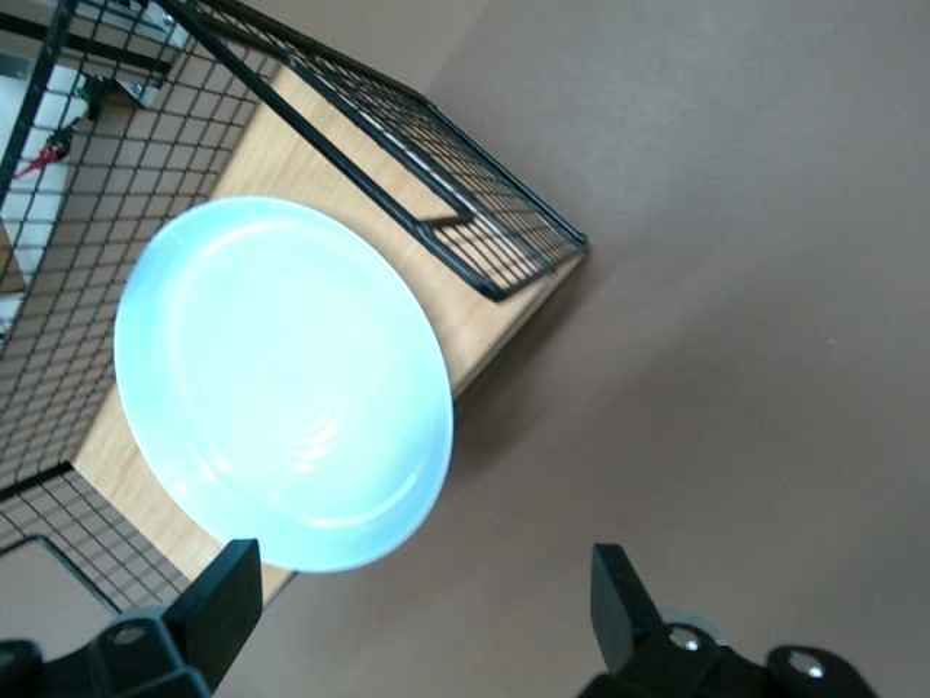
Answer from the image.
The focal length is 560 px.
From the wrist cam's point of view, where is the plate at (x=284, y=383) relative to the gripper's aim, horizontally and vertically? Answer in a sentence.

For a straight-on approach to the plate at (x=284, y=383), shift the end effector 0.080 m left and 0.030 m up.

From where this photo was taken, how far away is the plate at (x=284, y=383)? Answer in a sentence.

The estimated depth of the plate at (x=284, y=383) from the camera is 0.279 m.

